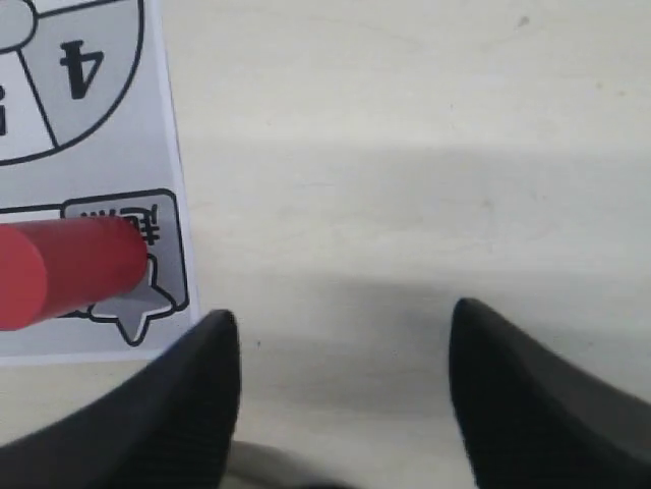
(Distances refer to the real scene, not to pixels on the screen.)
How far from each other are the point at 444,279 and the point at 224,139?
0.099m

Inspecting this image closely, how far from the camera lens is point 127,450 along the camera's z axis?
0.060 metres

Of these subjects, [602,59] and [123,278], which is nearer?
[602,59]

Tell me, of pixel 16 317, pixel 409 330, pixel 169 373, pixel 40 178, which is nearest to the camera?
pixel 169 373

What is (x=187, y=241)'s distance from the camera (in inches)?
7.93

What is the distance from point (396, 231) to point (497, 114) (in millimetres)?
53

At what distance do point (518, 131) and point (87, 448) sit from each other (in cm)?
15.8

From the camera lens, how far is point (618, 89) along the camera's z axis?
165mm

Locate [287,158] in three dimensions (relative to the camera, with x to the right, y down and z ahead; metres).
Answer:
(-0.014, -0.025, 0.190)

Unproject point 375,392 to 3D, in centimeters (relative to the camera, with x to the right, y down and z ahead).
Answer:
(1.9, 6.3, 19.0)

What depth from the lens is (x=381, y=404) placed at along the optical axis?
190 millimetres

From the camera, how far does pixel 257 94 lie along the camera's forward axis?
0.625ft

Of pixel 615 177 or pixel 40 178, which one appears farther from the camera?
pixel 40 178

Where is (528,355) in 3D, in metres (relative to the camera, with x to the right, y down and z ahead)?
(0.035, 0.023, 0.088)

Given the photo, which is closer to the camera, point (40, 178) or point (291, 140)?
point (291, 140)

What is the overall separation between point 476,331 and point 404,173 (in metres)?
0.091

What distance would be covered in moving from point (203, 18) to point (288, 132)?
54mm

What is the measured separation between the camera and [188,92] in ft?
0.644

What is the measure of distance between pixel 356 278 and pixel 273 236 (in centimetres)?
3.6

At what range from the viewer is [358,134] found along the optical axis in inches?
7.23

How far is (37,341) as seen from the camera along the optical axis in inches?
8.63

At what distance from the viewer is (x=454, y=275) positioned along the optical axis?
18.1 centimetres

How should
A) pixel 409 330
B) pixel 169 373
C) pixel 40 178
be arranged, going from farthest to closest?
pixel 40 178
pixel 409 330
pixel 169 373
